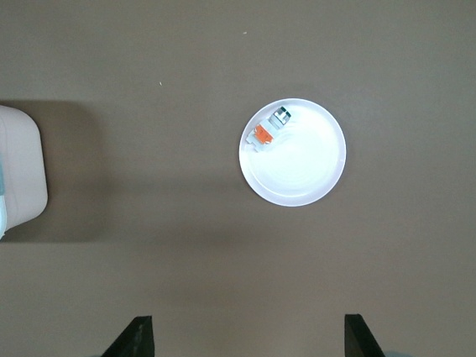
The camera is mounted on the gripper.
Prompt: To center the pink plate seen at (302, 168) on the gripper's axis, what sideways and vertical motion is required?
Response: Go 2.8 inches right and 2.8 inches up.

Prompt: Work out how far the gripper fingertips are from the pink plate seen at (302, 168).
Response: Close to 17.5 inches.

